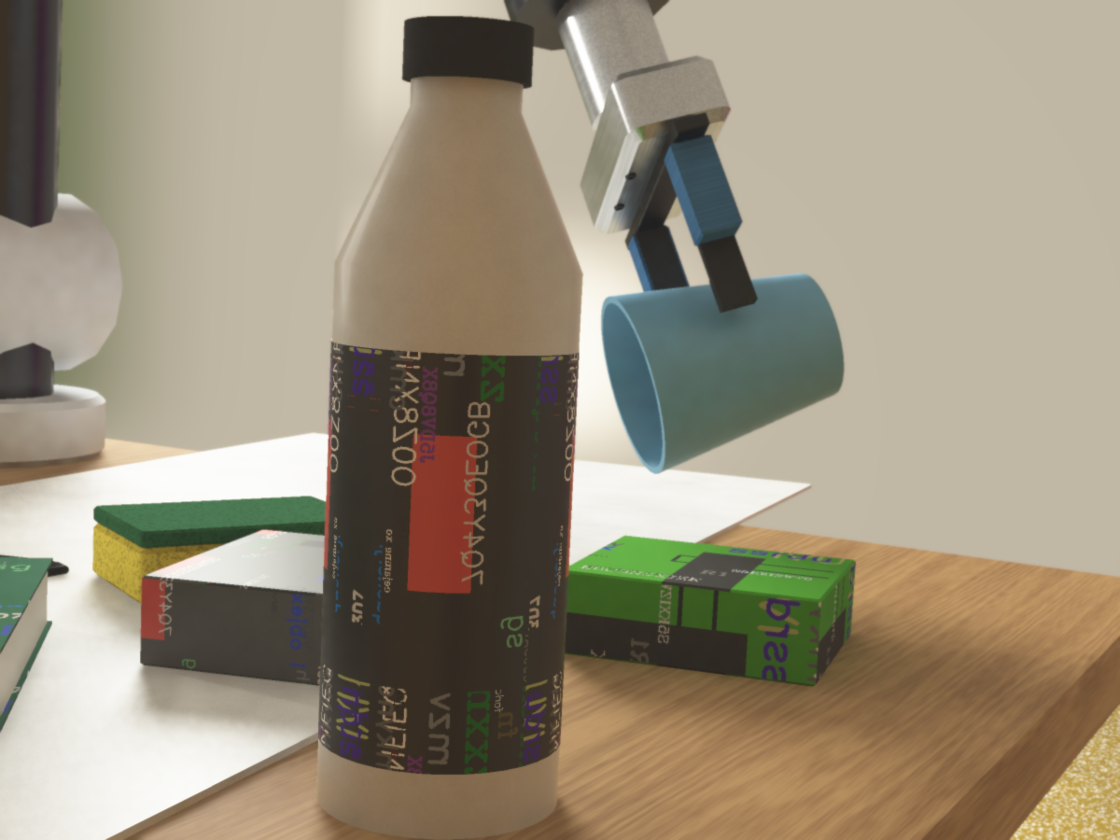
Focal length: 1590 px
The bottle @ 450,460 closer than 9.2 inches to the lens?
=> no
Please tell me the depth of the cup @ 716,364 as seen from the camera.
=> 26.0 inches
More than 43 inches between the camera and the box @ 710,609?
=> no
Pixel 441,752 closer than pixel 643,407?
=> yes
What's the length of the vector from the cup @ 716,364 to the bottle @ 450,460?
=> 12.9 inches
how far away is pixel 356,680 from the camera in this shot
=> 14.2 inches
